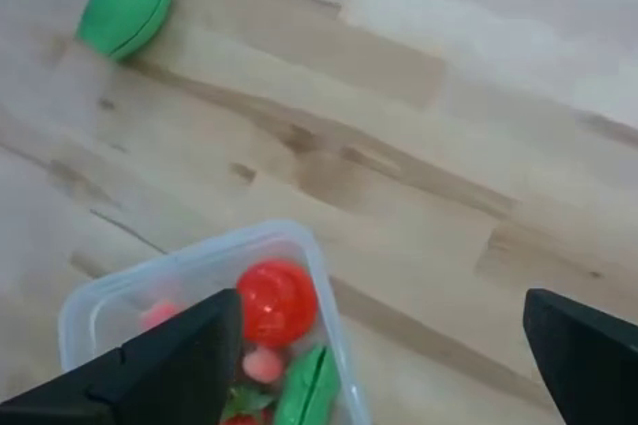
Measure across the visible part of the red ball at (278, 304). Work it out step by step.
True size ≈ 5.5 cm
Edges: (272, 259), (285, 347)
Size in the image = √((285 − 272)² + (347 − 259)²) = 89 px
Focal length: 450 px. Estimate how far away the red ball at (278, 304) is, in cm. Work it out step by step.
Distance from the camera = focal length × true size / size in the image = 450 × 5.5 / 89 = 27.8 cm
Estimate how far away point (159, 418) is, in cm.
6.7
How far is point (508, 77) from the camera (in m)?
0.31
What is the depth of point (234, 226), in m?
0.33
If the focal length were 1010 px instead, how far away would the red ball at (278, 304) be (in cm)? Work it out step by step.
Distance from the camera = focal length × true size / size in the image = 1010 × 5.5 / 89 = 62.4 cm
